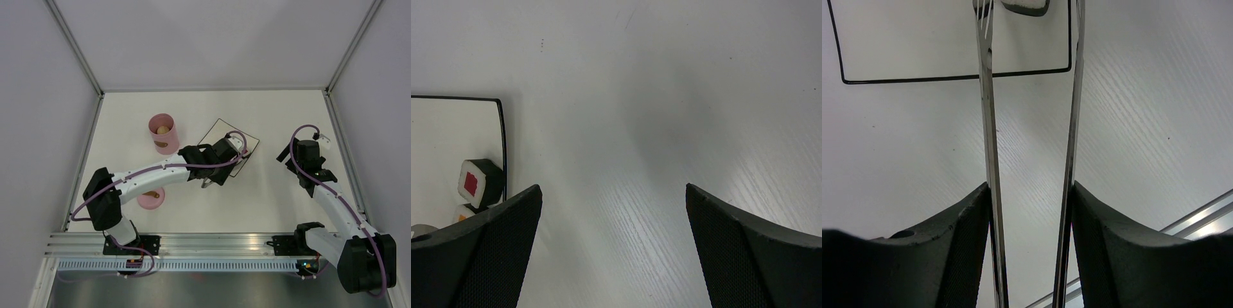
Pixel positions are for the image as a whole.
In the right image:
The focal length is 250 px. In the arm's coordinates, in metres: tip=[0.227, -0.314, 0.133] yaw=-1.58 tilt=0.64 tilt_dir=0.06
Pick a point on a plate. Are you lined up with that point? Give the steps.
Plate: pixel (899, 45)
Where the gripper would land if lowered straight down: (1035, 144)
Offset right in the image ≈ -0.129 m
Offset up in the image ≈ 0.100 m
Image right, in the arm's axes = (cos(yaw), sin(yaw)) = (cos(-1.58), sin(-1.58)) = (-0.009, -1.000)
Image up, in the arm's axes = (-sin(yaw), cos(yaw)) = (1.000, -0.009)
Move = offset right × image right + offset up × image up = -0.129 × (-0.009, -1.000) + 0.100 × (1.000, -0.009) = (0.101, 0.128) m
Target = tip + move = (0.227, -0.314) + (0.101, 0.128) = (0.328, -0.186) m
Distance to move = √(0.101² + 0.128²) = 0.163 m
Lined up (within 0.02 m)? 0.163 ≥ 0.02, so no
